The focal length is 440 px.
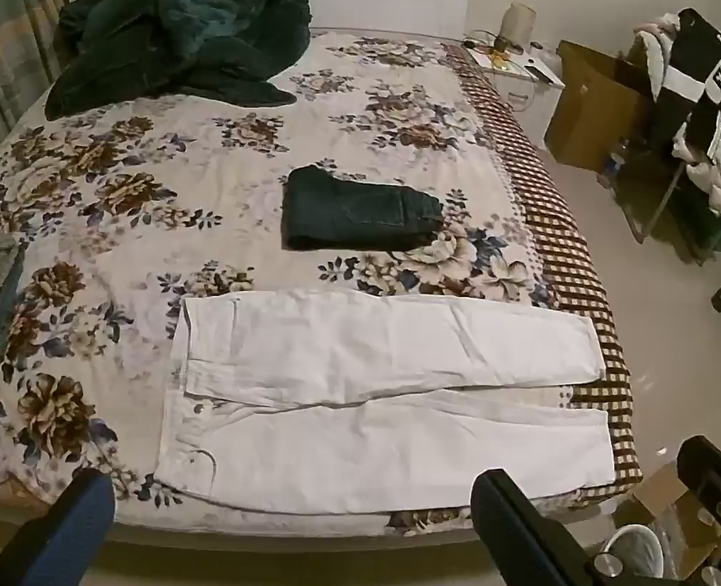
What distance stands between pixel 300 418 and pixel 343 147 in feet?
2.25

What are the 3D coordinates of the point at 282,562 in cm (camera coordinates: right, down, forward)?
(-16.5, 62.9, 86.5)

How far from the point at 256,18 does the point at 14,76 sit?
0.95m

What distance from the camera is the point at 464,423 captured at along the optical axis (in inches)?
27.03

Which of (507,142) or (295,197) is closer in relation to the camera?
(295,197)

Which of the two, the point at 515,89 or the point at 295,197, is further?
the point at 515,89

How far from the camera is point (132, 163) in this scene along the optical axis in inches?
36.82

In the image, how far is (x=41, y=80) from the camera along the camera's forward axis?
50.78 inches

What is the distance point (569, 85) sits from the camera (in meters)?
1.77

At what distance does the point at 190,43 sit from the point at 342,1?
822 mm

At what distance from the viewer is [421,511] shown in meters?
0.61

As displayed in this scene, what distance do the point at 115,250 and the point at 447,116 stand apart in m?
0.97

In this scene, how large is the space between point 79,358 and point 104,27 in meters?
1.22

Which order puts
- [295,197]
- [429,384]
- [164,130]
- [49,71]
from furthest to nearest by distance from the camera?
[49,71] → [164,130] → [295,197] → [429,384]

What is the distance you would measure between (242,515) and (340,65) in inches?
53.93

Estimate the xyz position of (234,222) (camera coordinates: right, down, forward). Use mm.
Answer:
(-253, -148, 851)

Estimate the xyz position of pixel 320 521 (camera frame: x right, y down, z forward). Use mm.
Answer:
(-52, 340, 585)

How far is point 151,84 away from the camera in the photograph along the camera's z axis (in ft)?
3.58

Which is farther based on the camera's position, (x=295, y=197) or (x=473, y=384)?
(x=295, y=197)

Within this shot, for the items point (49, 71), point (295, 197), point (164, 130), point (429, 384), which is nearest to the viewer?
point (429, 384)

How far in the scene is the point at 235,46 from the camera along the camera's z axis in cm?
112.5

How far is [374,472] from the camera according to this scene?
629 mm

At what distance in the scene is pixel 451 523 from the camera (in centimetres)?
60.9
